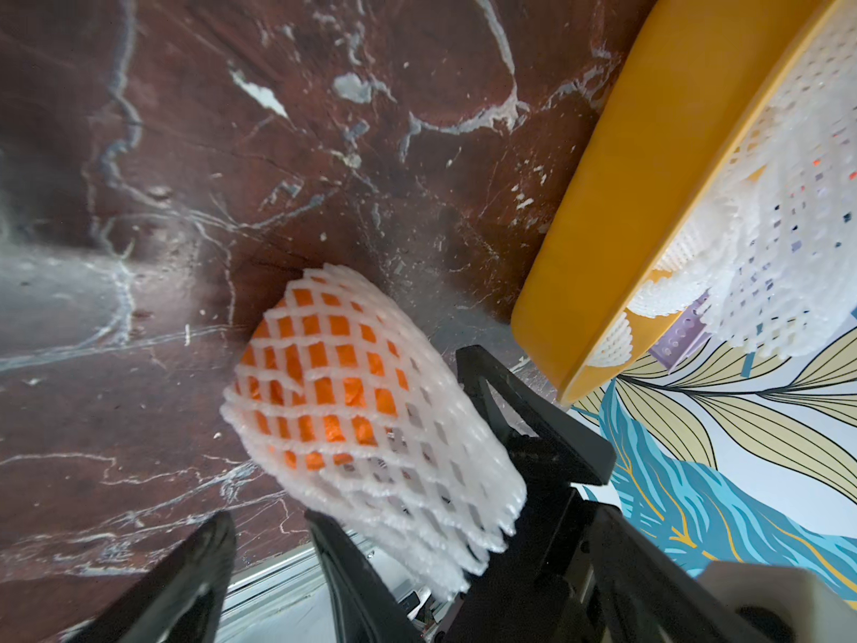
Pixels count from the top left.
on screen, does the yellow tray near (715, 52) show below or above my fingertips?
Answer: above
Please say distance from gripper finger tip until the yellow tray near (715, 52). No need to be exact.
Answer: 192 millimetres
